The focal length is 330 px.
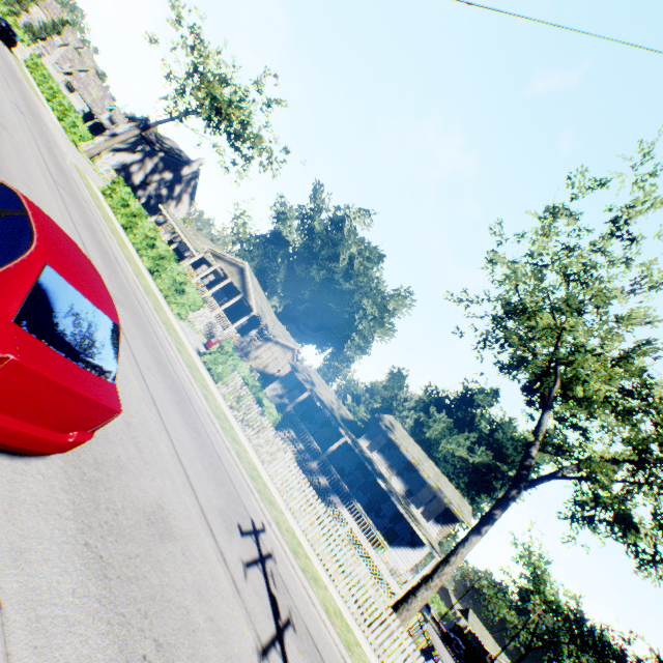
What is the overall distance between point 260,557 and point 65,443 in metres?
6.11

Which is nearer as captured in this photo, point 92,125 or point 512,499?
point 512,499

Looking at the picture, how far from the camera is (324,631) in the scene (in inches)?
338

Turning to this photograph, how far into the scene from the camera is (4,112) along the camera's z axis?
46.0 feet

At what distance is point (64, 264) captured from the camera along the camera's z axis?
3719 millimetres

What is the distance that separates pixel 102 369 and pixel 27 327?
983 mm

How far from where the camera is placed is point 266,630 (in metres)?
6.04

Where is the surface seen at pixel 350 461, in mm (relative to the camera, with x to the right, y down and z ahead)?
(1764, 11968, 30516)

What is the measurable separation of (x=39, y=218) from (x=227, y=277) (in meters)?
33.0

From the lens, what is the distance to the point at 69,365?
3.37 metres

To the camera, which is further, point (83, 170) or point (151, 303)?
point (83, 170)

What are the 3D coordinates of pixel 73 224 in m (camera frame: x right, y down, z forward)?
(-9.55, -3.96, 12.24)

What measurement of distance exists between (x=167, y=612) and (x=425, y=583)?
39.6 ft

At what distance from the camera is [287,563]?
370 inches

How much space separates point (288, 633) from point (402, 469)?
24.9 m

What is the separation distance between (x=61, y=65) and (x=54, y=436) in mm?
92429

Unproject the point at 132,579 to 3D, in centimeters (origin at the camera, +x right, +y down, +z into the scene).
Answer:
(-243, 303, 404)

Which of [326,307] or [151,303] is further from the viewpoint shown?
[326,307]

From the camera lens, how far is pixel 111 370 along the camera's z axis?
162 inches

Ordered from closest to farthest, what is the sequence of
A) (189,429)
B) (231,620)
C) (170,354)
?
1. (231,620)
2. (189,429)
3. (170,354)

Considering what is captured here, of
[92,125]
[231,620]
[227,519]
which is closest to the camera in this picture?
[231,620]

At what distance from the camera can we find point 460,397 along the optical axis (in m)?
56.5

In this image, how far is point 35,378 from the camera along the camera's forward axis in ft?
9.65
